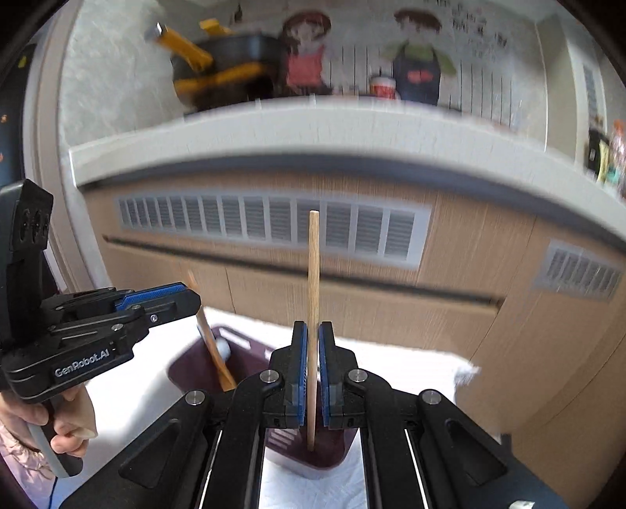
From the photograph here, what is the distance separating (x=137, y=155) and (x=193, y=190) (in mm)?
127

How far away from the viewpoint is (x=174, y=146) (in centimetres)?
26.2

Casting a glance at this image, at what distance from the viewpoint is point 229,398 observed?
0.070 metres

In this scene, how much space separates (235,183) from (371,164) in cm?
17.4

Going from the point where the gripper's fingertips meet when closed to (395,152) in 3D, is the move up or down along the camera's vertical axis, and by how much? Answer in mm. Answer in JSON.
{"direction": "up", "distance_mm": 146}

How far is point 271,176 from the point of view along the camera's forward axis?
0.913 ft

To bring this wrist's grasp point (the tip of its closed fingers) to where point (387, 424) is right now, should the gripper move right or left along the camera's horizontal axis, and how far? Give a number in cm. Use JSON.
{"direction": "right", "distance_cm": 2.0}

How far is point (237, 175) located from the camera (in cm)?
28.9

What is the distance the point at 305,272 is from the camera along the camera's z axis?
0.354 m

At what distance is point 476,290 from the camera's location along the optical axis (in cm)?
27.2

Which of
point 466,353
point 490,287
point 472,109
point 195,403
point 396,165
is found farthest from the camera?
point 472,109

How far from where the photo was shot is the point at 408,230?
0.868ft

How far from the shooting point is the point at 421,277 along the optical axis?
0.948ft

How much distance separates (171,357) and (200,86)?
21.36 inches

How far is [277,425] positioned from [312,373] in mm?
56

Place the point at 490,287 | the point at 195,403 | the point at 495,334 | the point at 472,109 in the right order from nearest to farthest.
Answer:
the point at 195,403
the point at 490,287
the point at 495,334
the point at 472,109

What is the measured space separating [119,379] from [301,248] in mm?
363

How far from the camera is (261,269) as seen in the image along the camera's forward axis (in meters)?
0.369

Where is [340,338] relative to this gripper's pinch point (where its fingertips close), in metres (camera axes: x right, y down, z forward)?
(0.047, 0.083, 0.251)

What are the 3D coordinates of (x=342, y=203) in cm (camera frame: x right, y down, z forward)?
(3.5, -7.3, 27.1)

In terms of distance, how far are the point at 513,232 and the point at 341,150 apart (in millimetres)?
234

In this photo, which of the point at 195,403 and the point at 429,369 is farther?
the point at 429,369

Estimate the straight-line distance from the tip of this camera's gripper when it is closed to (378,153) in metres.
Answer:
0.180

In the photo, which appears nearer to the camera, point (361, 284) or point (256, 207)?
point (256, 207)

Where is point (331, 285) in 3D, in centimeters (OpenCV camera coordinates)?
(2.9, 2.8, 33.9)

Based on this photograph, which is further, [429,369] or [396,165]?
[429,369]

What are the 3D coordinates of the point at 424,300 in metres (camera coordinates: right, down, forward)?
(0.158, 0.049, 0.307)
